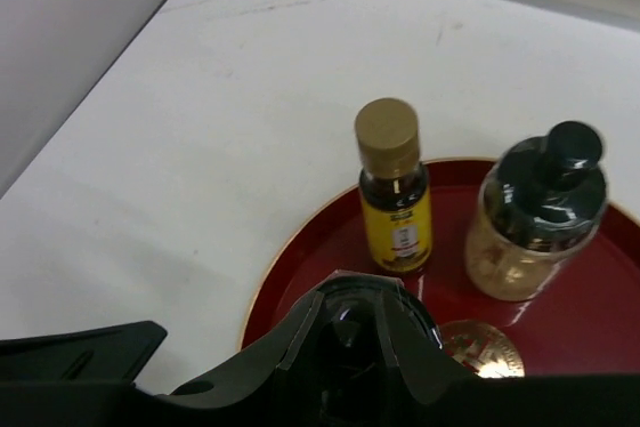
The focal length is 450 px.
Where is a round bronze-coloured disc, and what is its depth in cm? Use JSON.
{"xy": [475, 344], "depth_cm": 30.0}
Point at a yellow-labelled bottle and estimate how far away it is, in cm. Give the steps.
Location: (394, 178)
Opposite edges: (359, 189), (427, 183)
Size in pixels = sqrt((427 - 359)^2 + (189 - 183)^2) = 68 px
Physical size: about 3.5 cm
Depth = focal length * physical size / size in pixels = 450 * 3.5 / 68 = 23.2 cm
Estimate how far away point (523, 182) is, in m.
0.22
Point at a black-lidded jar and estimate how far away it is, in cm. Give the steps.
Location: (541, 204)
Opposite edges: (494, 167), (579, 250)
Size in pixels = sqrt((579 - 494)^2 + (250 - 167)^2) = 119 px
Physical size: about 6.1 cm
Depth = focal length * physical size / size in pixels = 450 * 6.1 / 119 = 23.1 cm
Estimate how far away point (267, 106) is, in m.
0.40
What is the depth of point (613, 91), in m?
0.37
